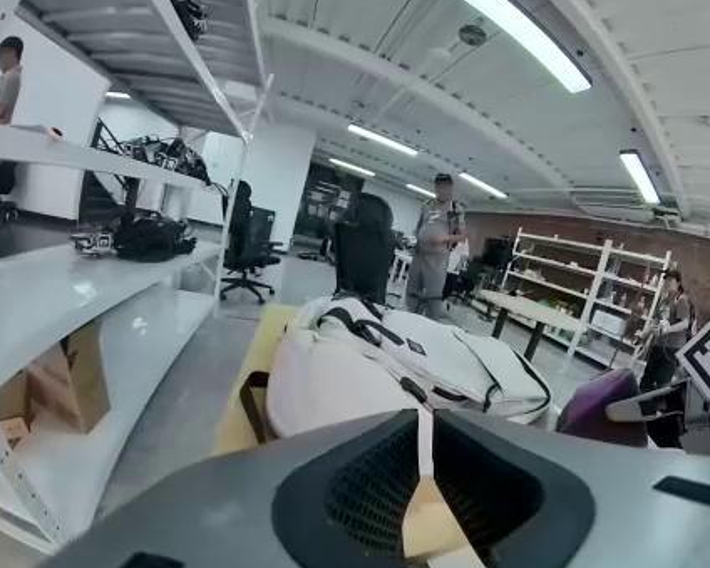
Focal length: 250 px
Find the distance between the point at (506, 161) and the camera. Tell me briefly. Roughly 3.62 m.
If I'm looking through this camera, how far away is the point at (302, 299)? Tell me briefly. Close to 3.14 m.
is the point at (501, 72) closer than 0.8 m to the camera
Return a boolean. False
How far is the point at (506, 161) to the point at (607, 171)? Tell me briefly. Estimated: 1.69 m.
